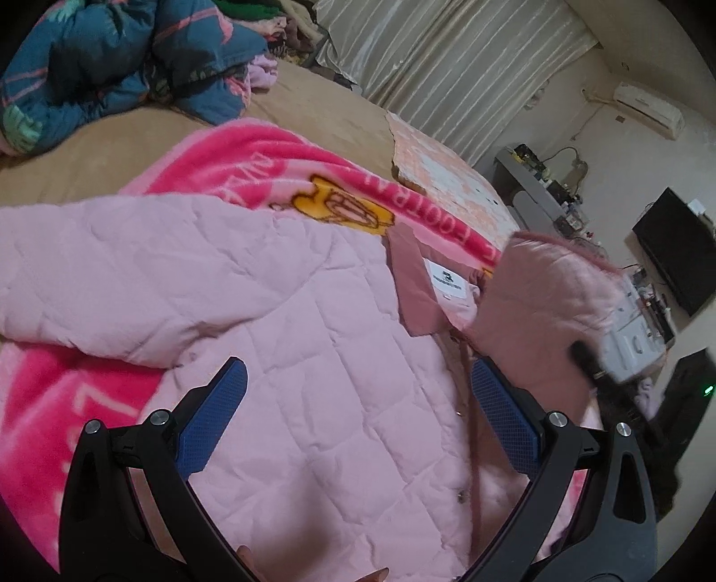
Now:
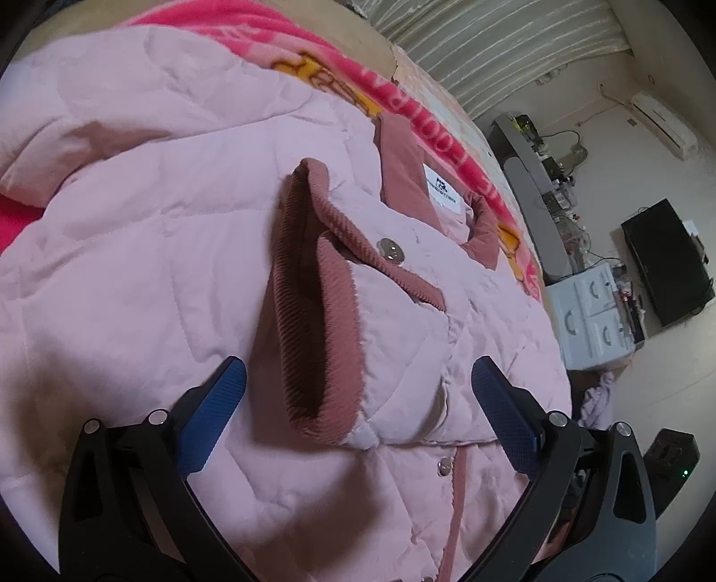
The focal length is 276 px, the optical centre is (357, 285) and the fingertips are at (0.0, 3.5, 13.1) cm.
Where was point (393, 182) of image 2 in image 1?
[406, 299]
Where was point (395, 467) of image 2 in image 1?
[425, 498]
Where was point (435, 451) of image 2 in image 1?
[455, 486]
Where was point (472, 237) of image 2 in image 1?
[478, 314]
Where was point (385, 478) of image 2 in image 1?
[417, 505]
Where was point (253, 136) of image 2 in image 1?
[304, 302]
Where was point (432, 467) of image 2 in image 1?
[454, 496]
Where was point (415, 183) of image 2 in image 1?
[424, 292]
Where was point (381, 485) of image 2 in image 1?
[415, 510]
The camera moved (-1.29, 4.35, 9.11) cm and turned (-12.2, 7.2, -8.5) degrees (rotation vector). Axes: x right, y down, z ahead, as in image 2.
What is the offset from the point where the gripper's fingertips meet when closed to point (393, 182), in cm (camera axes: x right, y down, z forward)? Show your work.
Same point in image 1: (406, 299)
Lens distortion: too large to triangulate
Estimated depth ~ 22.9 cm
Right of the camera ~ 3.1 cm
Down from the camera ~ -9.0 cm
From the fingertips = (right, down, depth) - fingertips = (3.1, -9.0, 22.9) - (0.0, 3.5, 13.1) = (3.1, -12.5, 9.8) cm
If I closed now, would that point be between the fingertips? no
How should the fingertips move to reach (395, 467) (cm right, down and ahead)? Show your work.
Same point in image 1: (425, 498)
Lens distortion: too large to triangulate
Estimated depth ~ 12.8 cm
Right of the camera ~ 2.1 cm
Down from the camera ~ 10.1 cm
From the fingertips = (right, down, depth) - fingertips = (2.1, 10.1, 12.8) - (0.0, 3.5, 13.1) = (2.1, 6.6, -0.3) cm
If I closed now, would that point be between the fingertips? no
